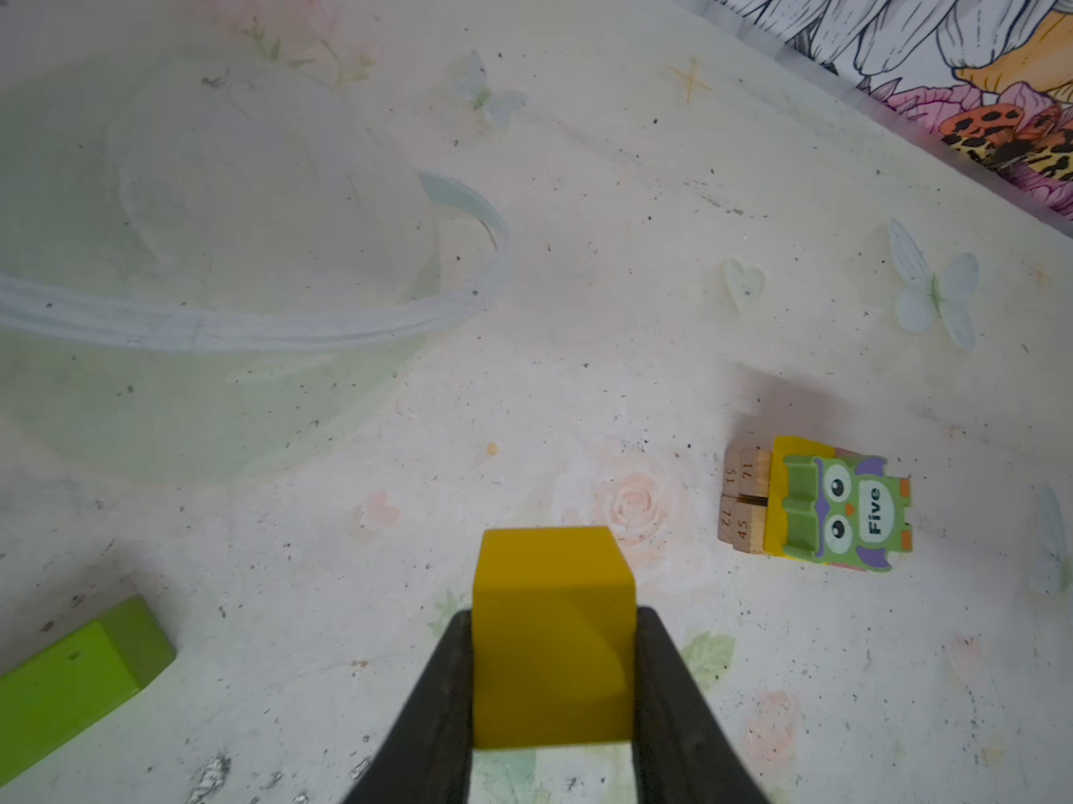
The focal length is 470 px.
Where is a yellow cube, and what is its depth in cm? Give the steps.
Pixel: (555, 587)
Endpoints: (473, 639), (634, 636)
Size in the image = sqrt((634 - 473)^2 + (639 - 636)^2) = 161 px
Actual size ≈ 2.9 cm
Depth = focal length * actual size / size in the image = 470 * 2.9 / 161 = 8.5 cm
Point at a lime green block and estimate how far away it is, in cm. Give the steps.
Pixel: (41, 705)
Endpoints: (9, 672), (56, 749)
Size in the image = sqrt((56 - 9)^2 + (749 - 672)^2) = 90 px
Actual size ≈ 2.9 cm
Depth = focal length * actual size / size in the image = 470 * 2.9 / 90 = 15.1 cm
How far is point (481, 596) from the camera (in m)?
0.085
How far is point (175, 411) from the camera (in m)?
0.202
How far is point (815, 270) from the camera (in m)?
0.332
